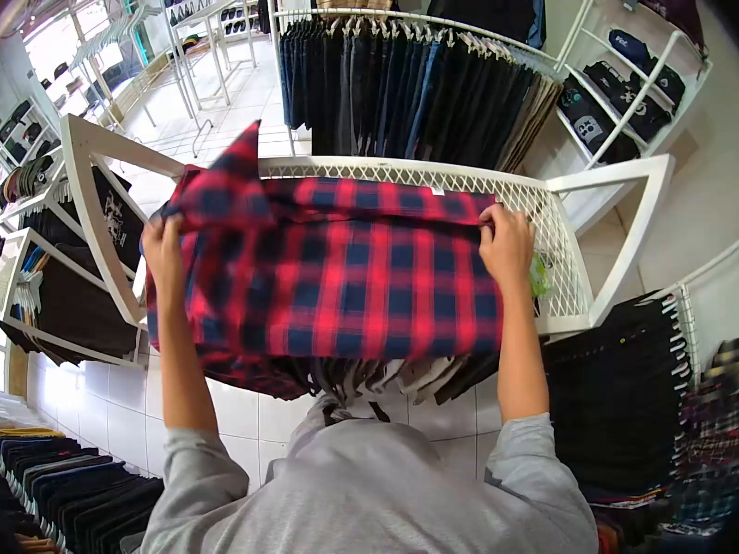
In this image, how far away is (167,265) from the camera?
0.292 meters

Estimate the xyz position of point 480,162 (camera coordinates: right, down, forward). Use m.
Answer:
(0.674, -0.692, 1.536)

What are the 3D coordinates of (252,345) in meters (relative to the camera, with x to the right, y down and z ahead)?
(-0.193, 0.114, 0.436)

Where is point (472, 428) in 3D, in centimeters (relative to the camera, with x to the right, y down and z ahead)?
(55.3, 81.0, 129.1)

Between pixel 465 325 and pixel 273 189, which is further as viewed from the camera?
pixel 273 189

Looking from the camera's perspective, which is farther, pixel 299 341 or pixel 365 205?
pixel 365 205

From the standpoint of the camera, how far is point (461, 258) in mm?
494

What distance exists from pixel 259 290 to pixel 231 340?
0.322ft

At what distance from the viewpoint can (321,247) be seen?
19.01 inches

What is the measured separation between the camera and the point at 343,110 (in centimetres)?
130.5

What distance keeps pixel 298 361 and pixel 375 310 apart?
269mm

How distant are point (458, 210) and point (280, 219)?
31.6 cm

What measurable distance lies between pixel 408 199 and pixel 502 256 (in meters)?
0.189

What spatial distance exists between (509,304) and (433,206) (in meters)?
0.208

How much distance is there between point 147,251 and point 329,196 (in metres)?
0.318

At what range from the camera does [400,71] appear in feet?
3.553

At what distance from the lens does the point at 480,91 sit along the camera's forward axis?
117.0cm

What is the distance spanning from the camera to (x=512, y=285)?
39.3 cm

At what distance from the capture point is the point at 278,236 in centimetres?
47.8

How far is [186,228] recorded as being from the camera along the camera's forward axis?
335 mm
